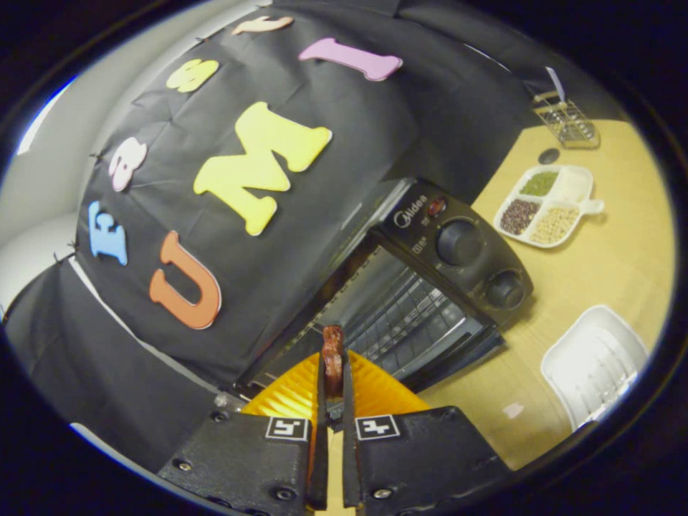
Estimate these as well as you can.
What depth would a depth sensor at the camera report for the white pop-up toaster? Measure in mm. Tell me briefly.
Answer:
This image doesn't seem to have a white pop-up toaster in it.
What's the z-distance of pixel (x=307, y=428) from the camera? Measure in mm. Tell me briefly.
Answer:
Roughly 57 mm.
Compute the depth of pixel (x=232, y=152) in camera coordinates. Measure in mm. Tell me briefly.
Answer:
522 mm or so.
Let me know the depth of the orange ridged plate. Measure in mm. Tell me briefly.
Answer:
Somewhere near 91 mm.
